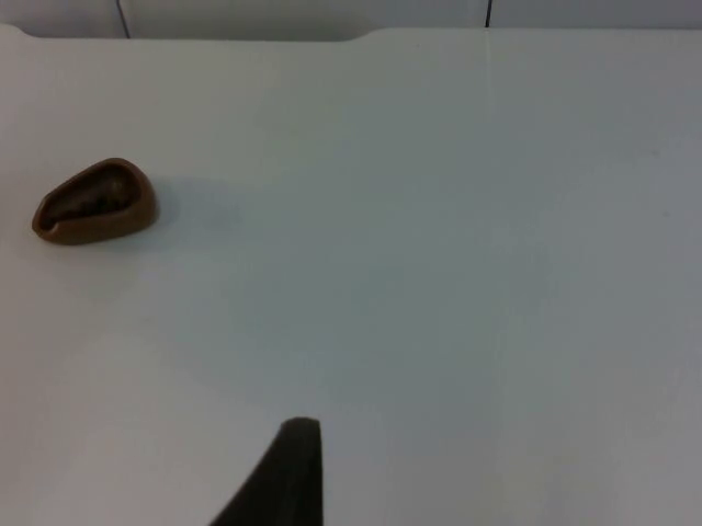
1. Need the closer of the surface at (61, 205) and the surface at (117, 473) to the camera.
the surface at (117, 473)
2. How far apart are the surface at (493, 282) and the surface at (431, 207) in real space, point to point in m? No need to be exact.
about 0.09 m
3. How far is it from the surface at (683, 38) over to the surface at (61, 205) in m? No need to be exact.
about 0.62 m
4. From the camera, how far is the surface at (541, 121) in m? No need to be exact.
about 0.61 m
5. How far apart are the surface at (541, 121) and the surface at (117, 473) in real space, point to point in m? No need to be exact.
about 0.46 m
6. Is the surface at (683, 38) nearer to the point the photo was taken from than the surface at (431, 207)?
nope
